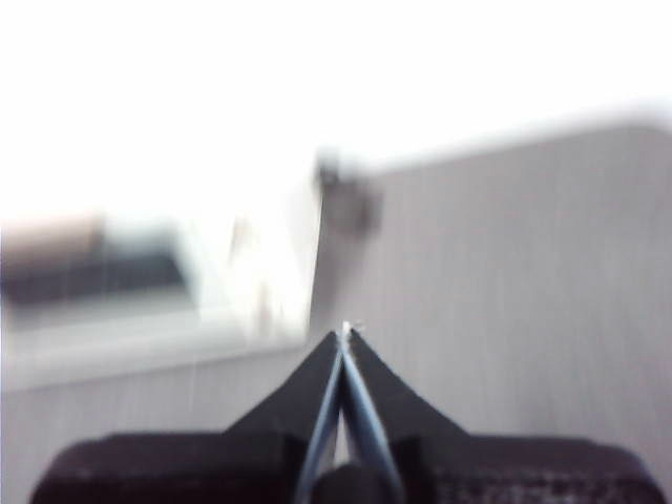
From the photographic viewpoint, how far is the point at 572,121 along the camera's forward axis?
75.0 centimetres

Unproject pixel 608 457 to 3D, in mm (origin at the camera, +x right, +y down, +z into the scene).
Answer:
(31, 24, 56)

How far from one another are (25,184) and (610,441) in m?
0.555

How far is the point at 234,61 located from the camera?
71.3 cm

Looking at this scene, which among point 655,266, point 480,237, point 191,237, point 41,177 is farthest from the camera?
point 480,237

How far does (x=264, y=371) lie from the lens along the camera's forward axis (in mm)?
491

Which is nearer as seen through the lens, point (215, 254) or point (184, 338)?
point (215, 254)

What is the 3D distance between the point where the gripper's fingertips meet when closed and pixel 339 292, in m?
0.432

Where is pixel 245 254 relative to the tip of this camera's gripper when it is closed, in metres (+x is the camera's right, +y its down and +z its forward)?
(-0.091, -0.022, 0.301)

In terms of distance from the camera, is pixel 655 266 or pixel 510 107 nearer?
pixel 655 266

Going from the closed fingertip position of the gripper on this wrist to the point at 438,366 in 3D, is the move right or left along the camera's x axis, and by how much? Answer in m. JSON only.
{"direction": "right", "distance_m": 0.089}

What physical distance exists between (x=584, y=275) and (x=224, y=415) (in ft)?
1.302

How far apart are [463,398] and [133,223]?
33.1cm

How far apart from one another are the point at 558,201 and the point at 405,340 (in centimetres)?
30.3

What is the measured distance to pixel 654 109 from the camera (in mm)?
733

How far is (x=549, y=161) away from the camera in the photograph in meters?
0.702

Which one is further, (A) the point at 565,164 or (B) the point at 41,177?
(A) the point at 565,164

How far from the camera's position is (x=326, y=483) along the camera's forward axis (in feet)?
0.304

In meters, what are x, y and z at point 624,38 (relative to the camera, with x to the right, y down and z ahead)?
(0.397, -0.302, 0.674)

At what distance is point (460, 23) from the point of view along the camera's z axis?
0.670 m

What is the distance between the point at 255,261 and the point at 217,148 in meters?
0.108

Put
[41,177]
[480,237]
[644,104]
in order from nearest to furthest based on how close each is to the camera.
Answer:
1. [41,177]
2. [480,237]
3. [644,104]

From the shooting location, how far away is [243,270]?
17.52 inches

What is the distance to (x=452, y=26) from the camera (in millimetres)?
673

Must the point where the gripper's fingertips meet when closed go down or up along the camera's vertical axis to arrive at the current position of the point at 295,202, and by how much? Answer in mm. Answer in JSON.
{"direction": "up", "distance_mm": 78}

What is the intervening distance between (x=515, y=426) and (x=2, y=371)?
1.837ft

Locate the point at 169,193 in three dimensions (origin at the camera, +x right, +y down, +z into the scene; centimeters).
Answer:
(-14.8, -4.8, 40.1)
